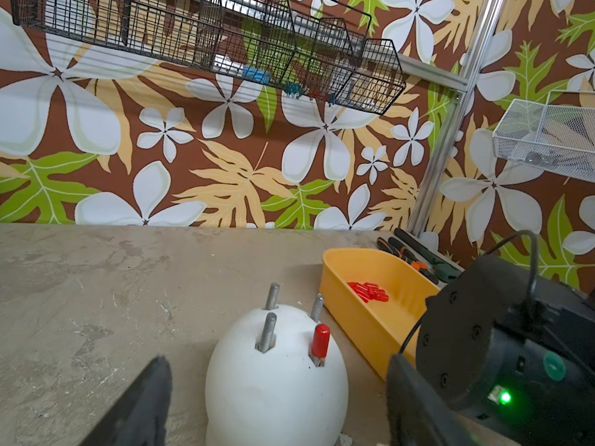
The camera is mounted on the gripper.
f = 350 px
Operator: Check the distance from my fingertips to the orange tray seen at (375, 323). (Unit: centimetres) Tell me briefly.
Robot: About 35.1 cm straight-line.
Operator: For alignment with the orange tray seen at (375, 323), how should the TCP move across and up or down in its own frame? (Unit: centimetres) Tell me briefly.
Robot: Go 11.2 cm right and 23.9 cm down.
